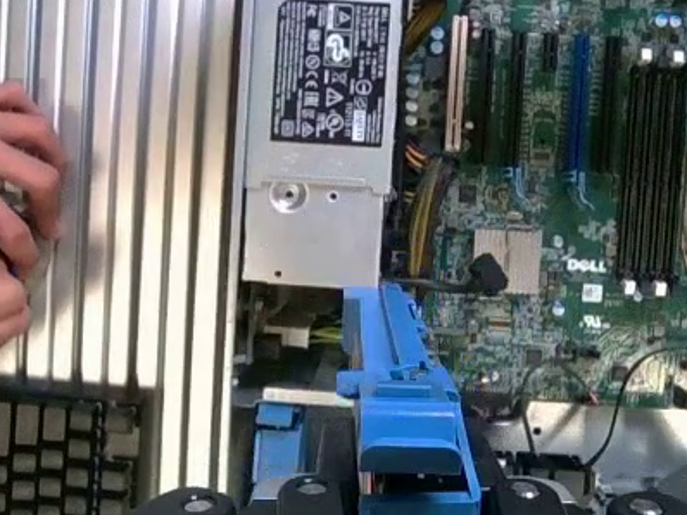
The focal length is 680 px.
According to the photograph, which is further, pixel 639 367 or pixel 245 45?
pixel 639 367

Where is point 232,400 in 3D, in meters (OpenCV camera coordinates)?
(-0.052, 0.067, 0.321)

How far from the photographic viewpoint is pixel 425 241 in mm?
377

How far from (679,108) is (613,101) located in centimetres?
4.5

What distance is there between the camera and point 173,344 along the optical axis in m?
0.487

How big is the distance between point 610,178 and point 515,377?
0.487 feet

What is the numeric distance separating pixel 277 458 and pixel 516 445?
0.207 metres

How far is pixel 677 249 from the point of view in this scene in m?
0.454

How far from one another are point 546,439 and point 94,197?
14.28 inches

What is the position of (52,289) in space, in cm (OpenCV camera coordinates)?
(-21.1, 2.3, 49.3)

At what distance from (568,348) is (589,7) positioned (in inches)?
8.99

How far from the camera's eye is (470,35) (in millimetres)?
438

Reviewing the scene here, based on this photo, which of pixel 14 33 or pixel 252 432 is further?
pixel 14 33

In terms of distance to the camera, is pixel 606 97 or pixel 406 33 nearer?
pixel 406 33

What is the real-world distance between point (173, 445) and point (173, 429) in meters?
0.011

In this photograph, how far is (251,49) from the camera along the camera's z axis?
0.999ft

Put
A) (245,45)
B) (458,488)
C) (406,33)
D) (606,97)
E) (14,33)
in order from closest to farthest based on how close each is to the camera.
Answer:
1. (458,488)
2. (245,45)
3. (406,33)
4. (606,97)
5. (14,33)

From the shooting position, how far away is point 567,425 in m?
0.472

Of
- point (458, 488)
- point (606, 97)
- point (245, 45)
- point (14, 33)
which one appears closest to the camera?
point (458, 488)

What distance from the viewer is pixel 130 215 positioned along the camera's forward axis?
48.7cm

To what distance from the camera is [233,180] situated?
30.6 centimetres

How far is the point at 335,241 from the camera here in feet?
1.021

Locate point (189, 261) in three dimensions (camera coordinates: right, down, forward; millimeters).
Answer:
(-110, 3, 484)
